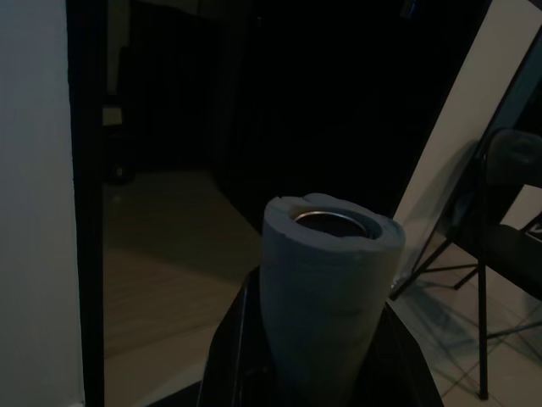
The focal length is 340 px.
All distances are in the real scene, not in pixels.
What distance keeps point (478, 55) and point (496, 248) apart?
0.53m

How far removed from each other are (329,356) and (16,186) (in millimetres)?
445

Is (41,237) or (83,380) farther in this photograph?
(83,380)

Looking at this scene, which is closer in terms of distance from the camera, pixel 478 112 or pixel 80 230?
pixel 80 230

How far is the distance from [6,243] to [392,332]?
0.49 m

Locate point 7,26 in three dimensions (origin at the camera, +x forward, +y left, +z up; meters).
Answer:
(0.313, 0.243, 0.159)

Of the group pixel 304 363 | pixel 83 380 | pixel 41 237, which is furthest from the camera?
pixel 83 380

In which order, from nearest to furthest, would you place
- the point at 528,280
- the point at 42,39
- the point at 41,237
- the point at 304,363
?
1. the point at 304,363
2. the point at 42,39
3. the point at 41,237
4. the point at 528,280

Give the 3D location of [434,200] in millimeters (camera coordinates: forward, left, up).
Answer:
(1062, -513, -3)

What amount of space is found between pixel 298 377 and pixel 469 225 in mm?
1103

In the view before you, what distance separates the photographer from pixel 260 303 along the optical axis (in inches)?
2.75

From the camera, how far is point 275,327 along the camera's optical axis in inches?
2.51

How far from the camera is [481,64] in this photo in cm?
83.0

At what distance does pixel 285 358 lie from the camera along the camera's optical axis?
0.209 ft

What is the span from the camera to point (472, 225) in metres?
0.99

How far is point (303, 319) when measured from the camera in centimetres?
6.0

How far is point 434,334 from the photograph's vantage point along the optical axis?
1.09 m

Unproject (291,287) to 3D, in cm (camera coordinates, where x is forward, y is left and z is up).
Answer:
(6.0, -0.4, -1.6)

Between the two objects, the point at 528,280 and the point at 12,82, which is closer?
the point at 12,82

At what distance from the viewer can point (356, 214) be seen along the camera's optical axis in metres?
0.07

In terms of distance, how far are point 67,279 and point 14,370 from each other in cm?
17.1

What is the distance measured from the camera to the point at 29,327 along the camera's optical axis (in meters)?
0.48

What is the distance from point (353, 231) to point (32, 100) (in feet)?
1.32
